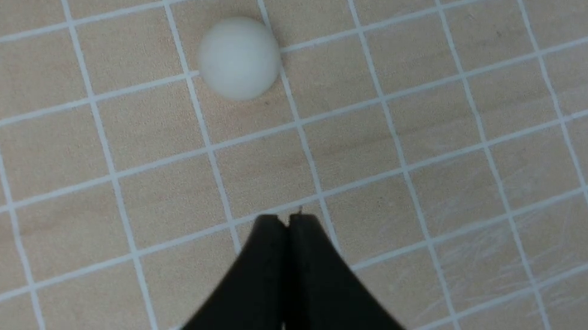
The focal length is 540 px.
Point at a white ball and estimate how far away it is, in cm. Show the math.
Location: (238, 51)
Edges: (198, 58), (280, 58)
Apparent size = 280 − 198 = 82 px
Real size ≈ 3.9 cm
Distance = focal length × real size ÷ apparent size = 540 × 3.9 ÷ 82 = 25.7 cm
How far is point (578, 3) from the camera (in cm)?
31.7
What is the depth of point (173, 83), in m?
0.274
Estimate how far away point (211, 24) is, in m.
0.282
